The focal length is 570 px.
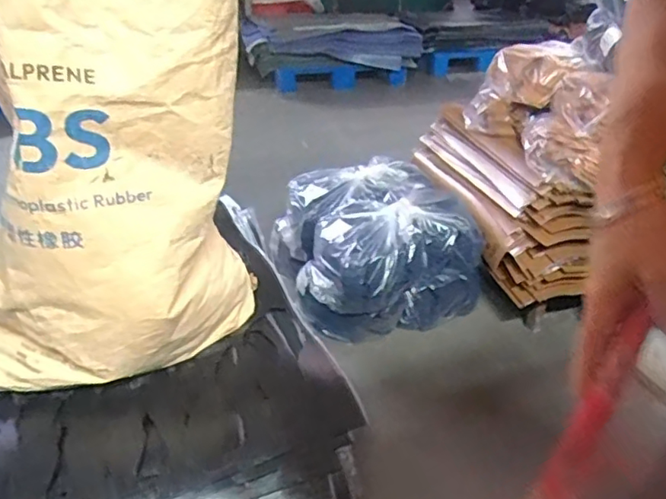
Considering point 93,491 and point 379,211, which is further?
point 379,211

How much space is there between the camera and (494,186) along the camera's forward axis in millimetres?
1454

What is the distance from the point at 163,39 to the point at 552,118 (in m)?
0.939

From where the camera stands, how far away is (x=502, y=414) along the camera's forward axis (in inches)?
50.97

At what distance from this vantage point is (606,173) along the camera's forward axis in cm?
35.1

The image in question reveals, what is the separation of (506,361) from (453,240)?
33.1 centimetres

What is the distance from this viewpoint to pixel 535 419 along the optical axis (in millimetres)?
1281

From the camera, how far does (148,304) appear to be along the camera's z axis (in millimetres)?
758

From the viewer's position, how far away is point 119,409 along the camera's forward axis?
0.818 metres

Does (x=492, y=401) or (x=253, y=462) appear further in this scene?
(x=492, y=401)

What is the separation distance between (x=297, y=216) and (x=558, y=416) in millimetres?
832

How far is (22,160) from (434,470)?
957 mm

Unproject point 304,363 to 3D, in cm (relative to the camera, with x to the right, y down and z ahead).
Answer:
(-4.4, 17.8, 89.7)

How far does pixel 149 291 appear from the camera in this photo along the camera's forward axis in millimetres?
751

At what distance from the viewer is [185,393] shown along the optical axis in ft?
2.720

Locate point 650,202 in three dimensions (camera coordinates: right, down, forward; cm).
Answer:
(18.9, -2.8, 32.8)

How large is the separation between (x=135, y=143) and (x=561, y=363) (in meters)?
1.134

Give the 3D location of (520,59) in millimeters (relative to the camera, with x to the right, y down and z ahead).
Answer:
(470, -477, 1409)

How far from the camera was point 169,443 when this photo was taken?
78.1cm

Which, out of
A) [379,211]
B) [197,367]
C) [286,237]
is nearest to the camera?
[197,367]

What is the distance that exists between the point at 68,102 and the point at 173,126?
0.116 m

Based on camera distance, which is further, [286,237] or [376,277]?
[286,237]

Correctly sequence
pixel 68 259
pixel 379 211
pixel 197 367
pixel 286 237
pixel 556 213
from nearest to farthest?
pixel 68 259 < pixel 197 367 < pixel 556 213 < pixel 379 211 < pixel 286 237
